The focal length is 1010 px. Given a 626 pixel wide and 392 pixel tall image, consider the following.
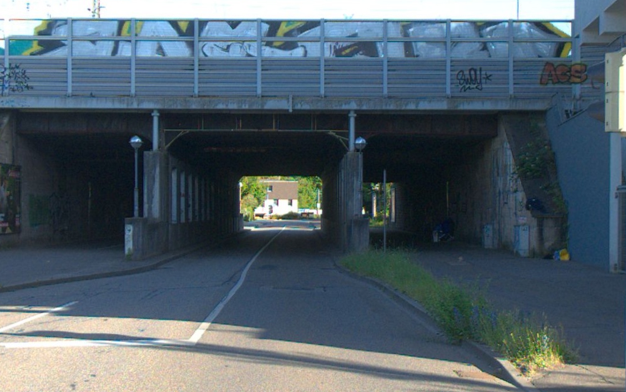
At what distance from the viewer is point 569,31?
4036 cm

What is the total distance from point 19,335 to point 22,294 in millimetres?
9398

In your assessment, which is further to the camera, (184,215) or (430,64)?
(184,215)

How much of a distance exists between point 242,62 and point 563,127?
41.7 feet

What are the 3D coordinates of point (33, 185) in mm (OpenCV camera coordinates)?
(-12194, -442, 44093)

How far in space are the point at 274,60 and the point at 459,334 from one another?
27.6 meters

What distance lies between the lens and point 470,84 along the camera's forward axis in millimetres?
40267

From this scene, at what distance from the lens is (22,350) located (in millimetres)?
12242

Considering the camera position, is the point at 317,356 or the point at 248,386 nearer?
the point at 248,386

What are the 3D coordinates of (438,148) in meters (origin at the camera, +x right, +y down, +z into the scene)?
(6.32, -2.30, 51.01)

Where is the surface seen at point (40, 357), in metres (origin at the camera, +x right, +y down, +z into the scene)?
(-3.12, 1.76, 11.53)

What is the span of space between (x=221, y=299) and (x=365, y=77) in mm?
22096

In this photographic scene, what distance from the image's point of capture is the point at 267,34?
40379mm

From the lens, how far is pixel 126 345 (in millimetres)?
12519

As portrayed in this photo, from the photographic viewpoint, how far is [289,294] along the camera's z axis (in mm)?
21363

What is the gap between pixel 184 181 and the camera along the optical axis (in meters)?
47.4

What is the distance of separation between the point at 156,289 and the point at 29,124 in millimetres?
21509

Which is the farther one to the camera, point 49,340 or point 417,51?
point 417,51

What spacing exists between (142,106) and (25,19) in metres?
5.71

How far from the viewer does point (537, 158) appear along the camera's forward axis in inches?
1459

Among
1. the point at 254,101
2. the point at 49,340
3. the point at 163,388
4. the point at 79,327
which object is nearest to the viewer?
the point at 163,388

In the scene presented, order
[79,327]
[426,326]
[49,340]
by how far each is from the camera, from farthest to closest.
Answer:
[426,326], [79,327], [49,340]

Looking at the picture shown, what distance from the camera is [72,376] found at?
10.0 m
